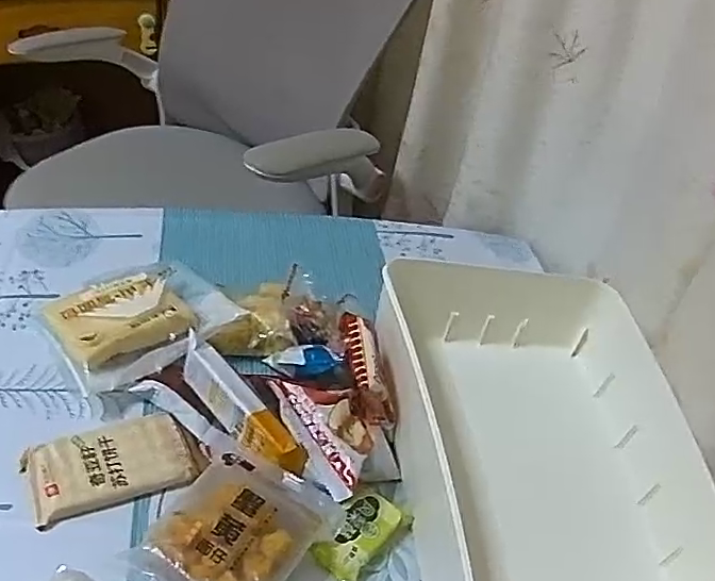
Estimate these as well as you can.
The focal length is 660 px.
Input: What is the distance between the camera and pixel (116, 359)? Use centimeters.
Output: 46.0
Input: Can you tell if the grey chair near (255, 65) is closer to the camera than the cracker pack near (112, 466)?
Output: Nope.
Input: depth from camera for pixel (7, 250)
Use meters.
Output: 0.586
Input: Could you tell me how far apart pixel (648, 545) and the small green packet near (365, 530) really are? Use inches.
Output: 10.4
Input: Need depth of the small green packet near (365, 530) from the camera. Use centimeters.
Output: 42.4
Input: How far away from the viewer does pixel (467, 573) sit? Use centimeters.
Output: 34.2
